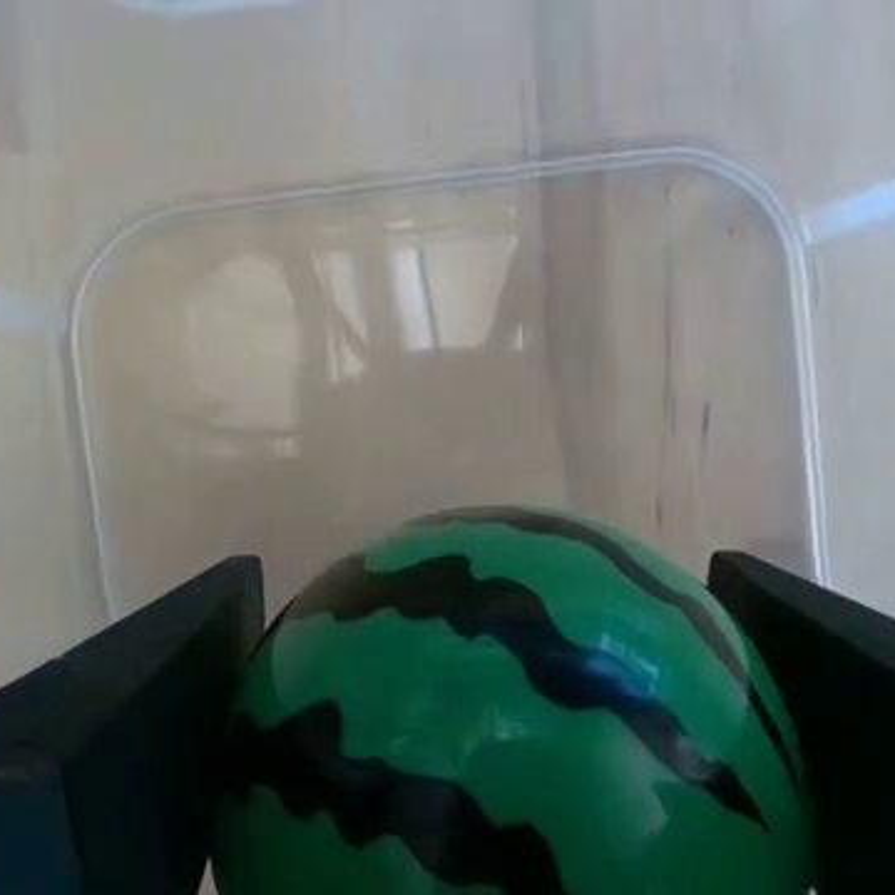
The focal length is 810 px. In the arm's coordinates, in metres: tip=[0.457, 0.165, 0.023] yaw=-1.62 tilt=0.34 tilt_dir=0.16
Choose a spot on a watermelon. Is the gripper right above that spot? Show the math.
Watermelon: pixel (515, 684)
Where the gripper would land: (495, 590)
Error right in the picture ~ 0.001 m
Error up in the picture ~ 0.000 m
Picture right, in the arm's axes = (cos(yaw), sin(yaw)) = (cos(-1.62), sin(-1.62)) = (-0.049, -0.999)
Picture up, in the arm's axes = (-sin(yaw), cos(yaw)) = (0.999, -0.049)
Move = error right * picture right + error up * picture up = 0.001 * (-0.049, -0.999) + 0.000 * (0.999, -0.049) = (0.000, -0.001) m
Goal = tip + move = (0.457, 0.165) + (0.000, -0.001) = (0.457, 0.164) m
Length of the move = sqrt(0.000**2 + (-0.001)**2) = 0.001 m
Lined up (within 0.02 m)? 0.001 < 0.02, so yes
